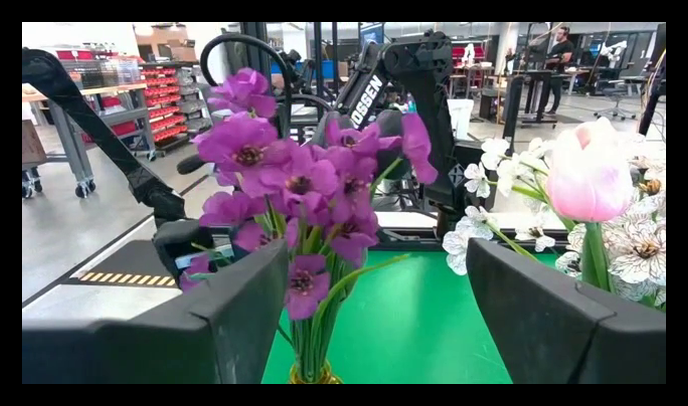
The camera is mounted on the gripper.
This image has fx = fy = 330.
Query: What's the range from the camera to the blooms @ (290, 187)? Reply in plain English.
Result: 0.157 m.
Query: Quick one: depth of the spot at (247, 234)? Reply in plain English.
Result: Around 0.180 m.
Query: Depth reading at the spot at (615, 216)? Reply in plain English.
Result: Around 0.151 m.
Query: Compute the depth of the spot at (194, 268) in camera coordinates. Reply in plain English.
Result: About 0.261 m.
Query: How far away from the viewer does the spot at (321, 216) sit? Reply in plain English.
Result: Approximately 0.163 m.
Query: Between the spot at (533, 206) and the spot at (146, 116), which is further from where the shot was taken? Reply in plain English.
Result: The spot at (146, 116) is more distant.
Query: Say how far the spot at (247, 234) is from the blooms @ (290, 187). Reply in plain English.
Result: roughly 0.043 m
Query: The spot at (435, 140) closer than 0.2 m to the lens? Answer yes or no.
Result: No
